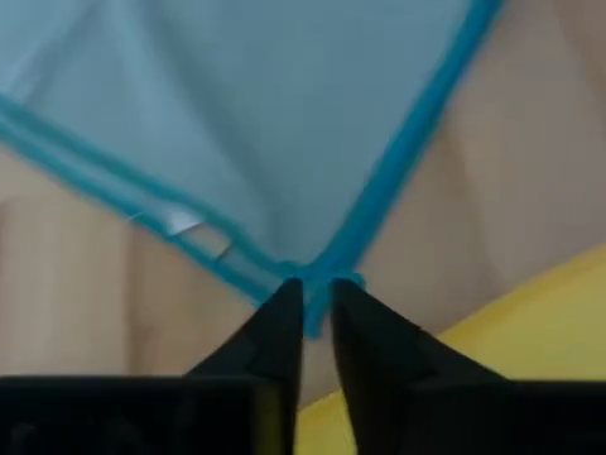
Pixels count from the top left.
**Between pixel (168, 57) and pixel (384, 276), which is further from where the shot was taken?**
Pixel (168, 57)

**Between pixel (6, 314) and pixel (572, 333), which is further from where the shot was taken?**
Pixel (6, 314)

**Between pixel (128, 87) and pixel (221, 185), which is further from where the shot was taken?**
Pixel (128, 87)

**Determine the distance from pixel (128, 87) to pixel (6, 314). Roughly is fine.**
12 cm

